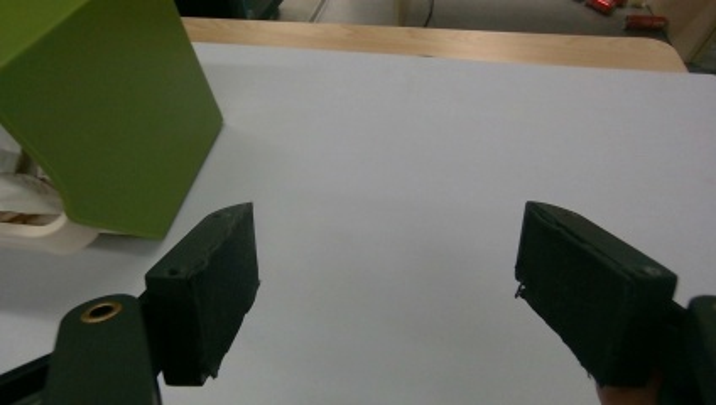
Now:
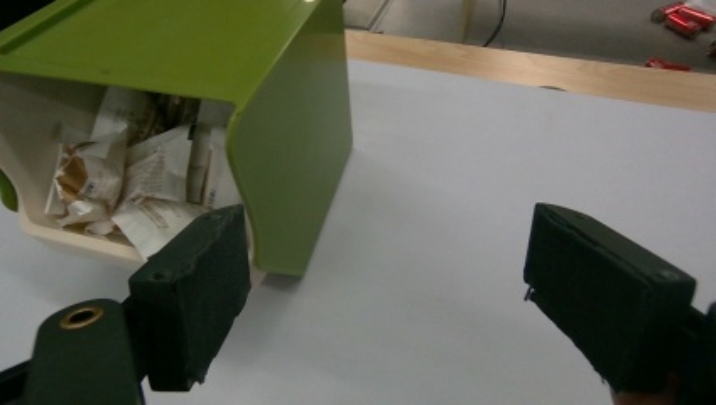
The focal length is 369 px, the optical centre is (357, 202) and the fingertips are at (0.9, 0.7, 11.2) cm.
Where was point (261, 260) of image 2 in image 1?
[72, 212]
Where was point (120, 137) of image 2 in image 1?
out of view
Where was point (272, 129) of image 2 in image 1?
[67, 93]
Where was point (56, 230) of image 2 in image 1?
out of view
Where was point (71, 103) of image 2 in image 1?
out of view
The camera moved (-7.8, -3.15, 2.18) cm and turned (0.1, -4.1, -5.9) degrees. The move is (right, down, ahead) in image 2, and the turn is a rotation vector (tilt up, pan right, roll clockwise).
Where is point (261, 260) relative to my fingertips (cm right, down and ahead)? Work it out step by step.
Match in image 1: (72, 212)
Lens distortion: small
Corrected for the turn = (72, 212) rotated by (-0.1, 4.1, 5.9) degrees = (112, 186)
Shift in x = 112 - 261 = -149 px
Pixels from centre = 112 - 357 = -245 px
Depth = (focal length · move right - pixels from centre · move ahead) / shift = (369 · (-7.8) - (-245) · 2.18) / (-149) = (-2878.2 - (-534.1)) / (-149) = -2344.1 / (-149) = 15.7 cm
Right of the camera = (x - centre x) · depth / focal length = (261 - 357) · 15.7 / 369 = -4.1 cm
Down from the camera = (y - centre y) · depth / focal length = (260 - 202) · 15.7 / 369 = 2.5 cm
From the fingertips = (right, down, depth) - fingertips = (-4.1, 2.5, 15.7) - (0.9, 0.7, 11.2) = (-5.0, 1.8, 4.5) cm
Between the fingers? no
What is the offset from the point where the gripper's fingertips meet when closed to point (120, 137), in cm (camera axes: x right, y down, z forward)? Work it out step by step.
Match in image 1: out of view, so can't triangulate
Estimated depth ≈ 18.5 cm
Right of the camera = (x - centre x) · depth / focal length = (120 - 357) · 18.5 / 369 = -11.9 cm
Down from the camera = (y - centre y) · depth / focal length = (137 - 202) · 18.5 / 369 = -3.3 cm
From the fingertips = (right, down, depth) - fingertips = (-11.9, -3.3, 18.5) - (0.9, 0.7, 11.2) = (-12.8, -4.0, 7.3) cm
Between the fingers? no
